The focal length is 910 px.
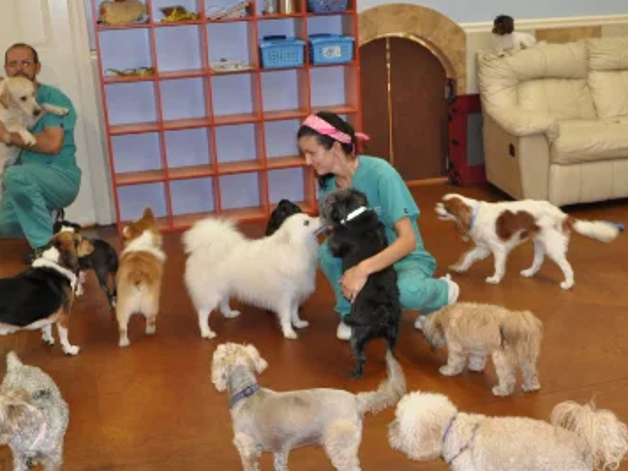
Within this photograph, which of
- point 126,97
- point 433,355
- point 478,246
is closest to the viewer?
point 433,355

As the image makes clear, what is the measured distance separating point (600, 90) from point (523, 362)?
12.9ft

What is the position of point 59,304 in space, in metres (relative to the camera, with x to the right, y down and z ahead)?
(-1.17, 0.32, 4.23)

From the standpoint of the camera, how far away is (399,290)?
4175 millimetres

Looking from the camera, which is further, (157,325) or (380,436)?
(157,325)

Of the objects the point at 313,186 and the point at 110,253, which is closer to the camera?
the point at 110,253

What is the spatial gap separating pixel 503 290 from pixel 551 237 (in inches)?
15.4

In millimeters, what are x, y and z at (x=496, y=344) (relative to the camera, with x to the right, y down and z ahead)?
(749, 449, 3691)

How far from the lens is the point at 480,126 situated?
7.29 m

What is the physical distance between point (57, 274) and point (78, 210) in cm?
272

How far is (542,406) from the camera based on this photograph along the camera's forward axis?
3666 mm

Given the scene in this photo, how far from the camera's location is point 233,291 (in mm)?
4547

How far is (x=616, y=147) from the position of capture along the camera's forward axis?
6.33m

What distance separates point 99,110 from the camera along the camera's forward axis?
6640 mm

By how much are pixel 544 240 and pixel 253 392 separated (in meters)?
2.52

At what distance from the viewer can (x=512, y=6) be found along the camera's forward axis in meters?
7.21

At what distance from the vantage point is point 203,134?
22.4 feet

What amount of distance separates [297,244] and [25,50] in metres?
2.58

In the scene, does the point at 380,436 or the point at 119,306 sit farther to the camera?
the point at 119,306

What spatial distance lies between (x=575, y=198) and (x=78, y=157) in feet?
11.7

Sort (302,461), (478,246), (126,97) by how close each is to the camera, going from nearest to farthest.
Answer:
(302,461) < (478,246) < (126,97)

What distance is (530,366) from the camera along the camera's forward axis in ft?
12.2

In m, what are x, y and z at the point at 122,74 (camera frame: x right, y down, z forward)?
(-1.30, -1.09, 6.34)
